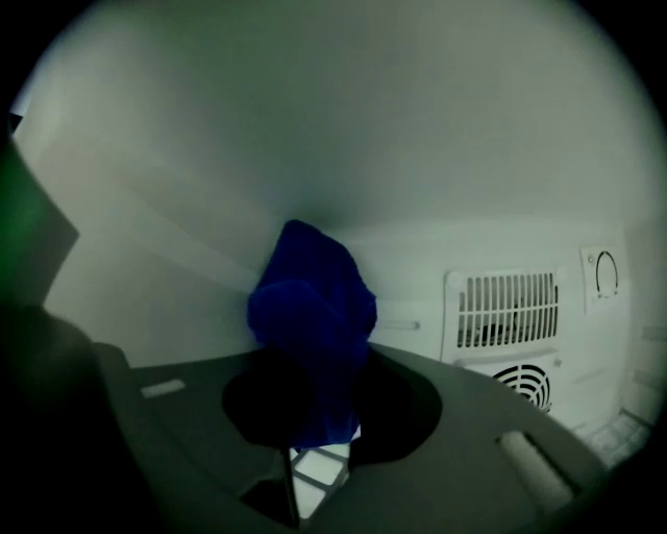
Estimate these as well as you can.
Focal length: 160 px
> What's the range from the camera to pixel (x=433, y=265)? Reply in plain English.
Roughly 9.6 cm.
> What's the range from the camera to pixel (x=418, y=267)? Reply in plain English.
Roughly 9.9 cm.
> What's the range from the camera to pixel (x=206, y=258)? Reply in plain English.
Roughly 7.1 cm.
